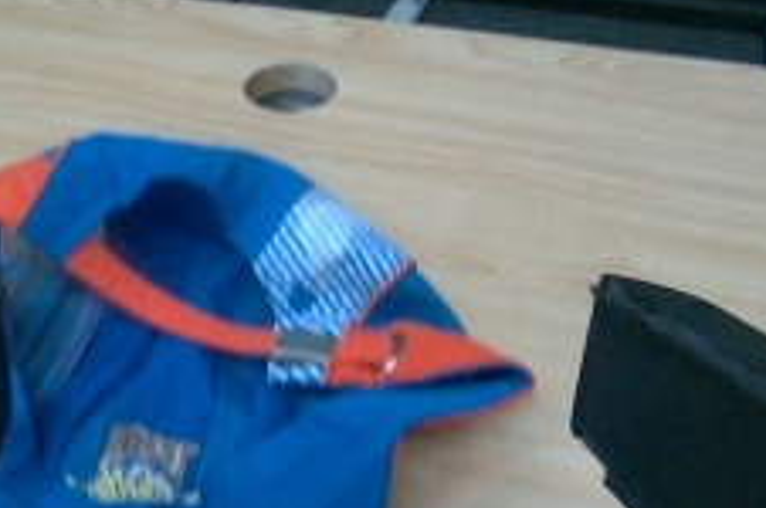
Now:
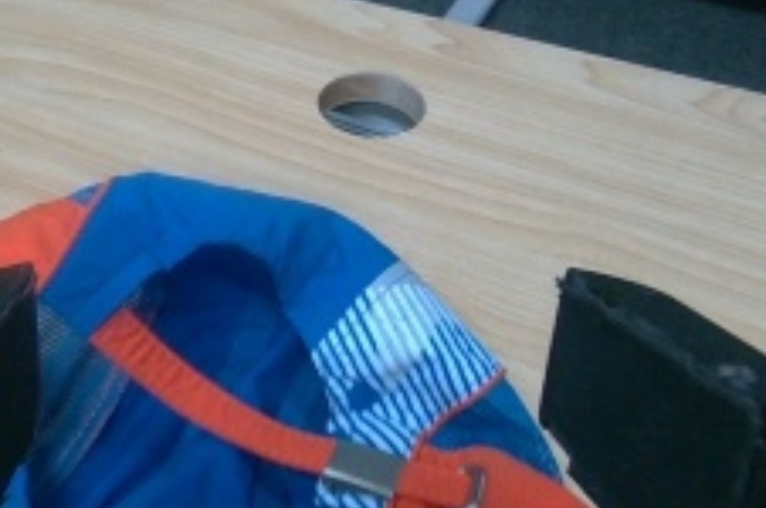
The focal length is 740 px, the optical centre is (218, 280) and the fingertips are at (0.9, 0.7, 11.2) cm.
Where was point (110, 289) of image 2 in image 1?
[78, 224]
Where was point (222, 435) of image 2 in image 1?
[184, 336]
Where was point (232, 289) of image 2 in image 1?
[181, 218]
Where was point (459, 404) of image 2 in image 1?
[379, 292]
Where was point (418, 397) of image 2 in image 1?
[345, 290]
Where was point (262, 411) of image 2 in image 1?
[217, 314]
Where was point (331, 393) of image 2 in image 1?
[273, 295]
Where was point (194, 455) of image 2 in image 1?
[164, 357]
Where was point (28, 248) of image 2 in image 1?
[6, 195]
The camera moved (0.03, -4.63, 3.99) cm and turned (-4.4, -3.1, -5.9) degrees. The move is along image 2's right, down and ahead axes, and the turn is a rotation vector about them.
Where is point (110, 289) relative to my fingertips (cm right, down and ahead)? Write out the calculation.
Same point in image 1: (78, 224)
Lens distortion: small
With the camera's turn undone = (78, 224) rotated by (4.4, 3.1, 5.9) degrees = (127, 155)
Parallax in y = 155 − 289 = -134 px
Pixels from centre = 155 − 280 = -125 px
Depth = (focal length × move down − pixels from centre × move ahead) / parallax = (740 × (-4.63) − (-125) × 3.99) / (-134) = (-3426.2 − (-498.75)) / (-134) = -2927.45 / (-134) = 21.8 cm
Right of the camera = (x − centre x) × depth / focal length = (110 − 218) × 21.8 / 740 = -3.2 cm
Down from the camera = (y − centre y) × depth / focal length = (289 − 280) × 21.8 / 740 = 0.3 cm
From the fingertips = (right, down, depth) − fingertips = (-3.2, 0.3, 21.8) − (0.9, 0.7, 11.2) = (-4.1, -0.4, 10.6) cm
Between the fingers? no
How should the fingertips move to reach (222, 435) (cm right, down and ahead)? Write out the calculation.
Same point in image 1: (184, 336)
Lens distortion: small
With the camera's turn undone = (184, 336) rotated by (4.4, 3.1, 5.9) degrees = (221, 277)
Parallax in y = 277 − 435 = -158 px
Pixels from centre = 277 − 280 = -3 px
Depth = (focal length × move down − pixels from centre × move ahead) / parallax = (740 × (-4.63) − (-3) × 3.99) / (-158) = (-3426.2 − (-11.97)) / (-158) = -3414.23 / (-158) = 21.6 cm
Right of the camera = (x − centre x) × depth / focal length = (222 − 218) × 21.6 / 740 = 0.1 cm
Down from the camera = (y − centre y) × depth / focal length = (435 − 280) × 21.6 / 740 = 4.5 cm
From the fingertips = (right, down, depth) − fingertips = (0.1, 4.5, 21.6) − (0.9, 0.7, 11.2) = (-0.8, 3.8, 10.4) cm
Between the fingers? no
